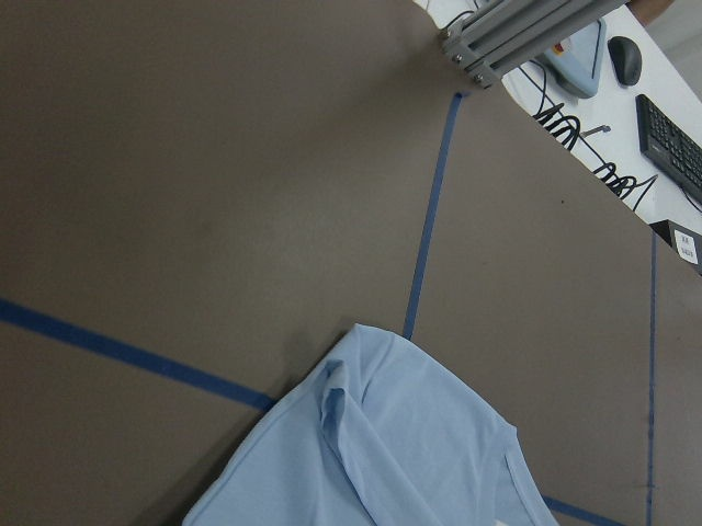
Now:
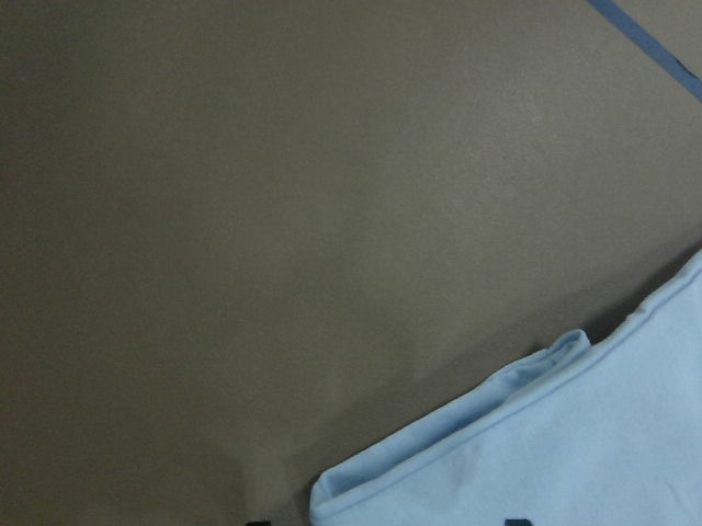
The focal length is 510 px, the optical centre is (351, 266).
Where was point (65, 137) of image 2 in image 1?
out of view
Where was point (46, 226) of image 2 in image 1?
out of view
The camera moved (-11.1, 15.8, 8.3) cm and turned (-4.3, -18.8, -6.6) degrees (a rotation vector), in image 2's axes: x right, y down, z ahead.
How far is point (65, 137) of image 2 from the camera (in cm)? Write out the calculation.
Same point in image 1: out of view, so can't triangulate
Depth ≈ 15.3 cm
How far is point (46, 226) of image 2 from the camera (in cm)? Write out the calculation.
Same point in image 1: out of view, so can't triangulate
Depth ≈ 14.9 cm
